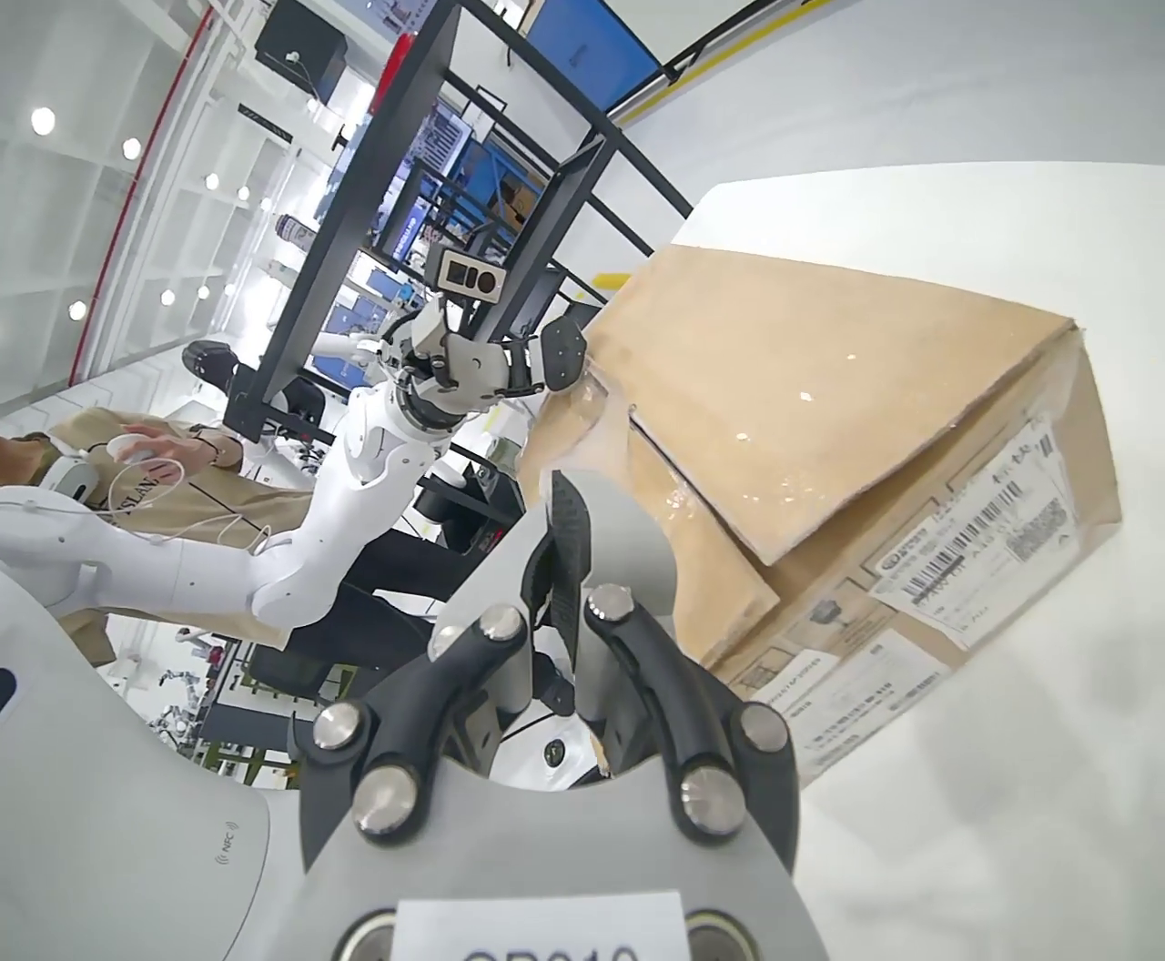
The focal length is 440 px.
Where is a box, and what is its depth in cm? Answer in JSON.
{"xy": [896, 449], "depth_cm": 14.9}
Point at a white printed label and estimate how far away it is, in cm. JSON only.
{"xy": [1005, 539], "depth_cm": 17.9}
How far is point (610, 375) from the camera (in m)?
0.344
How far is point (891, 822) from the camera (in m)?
0.234
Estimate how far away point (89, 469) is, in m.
0.767
